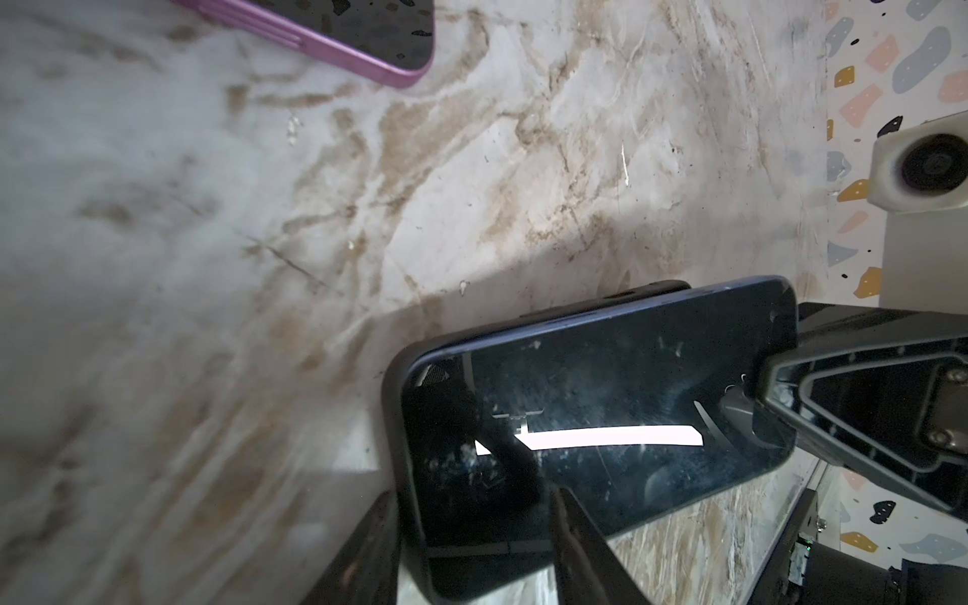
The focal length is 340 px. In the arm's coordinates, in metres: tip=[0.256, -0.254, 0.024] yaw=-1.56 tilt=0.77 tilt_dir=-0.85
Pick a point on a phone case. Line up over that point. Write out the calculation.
Phone case: at (384, 72)
Going straight down, the gripper lands at: (471, 513)
Gap right in the image ~ -0.022 m
Gap up in the image ~ 0.111 m
Image right, in the arm's axes = (cos(yaw), sin(yaw)) = (cos(-1.56), sin(-1.56)) = (0.011, -1.000)
Image up, in the arm's axes = (-sin(yaw), cos(yaw)) = (1.000, 0.011)
Move = gap right * image right + gap up * image up = -0.022 * (0.011, -1.000) + 0.111 * (1.000, 0.011) = (0.111, 0.023) m
Target = tip + move = (0.256, -0.254) + (0.111, 0.023) = (0.367, -0.231) m
Distance to move = sqrt(0.111**2 + 0.023**2) = 0.113 m
Lined up already (within 0.02 m)? 0.113 >= 0.02, so no
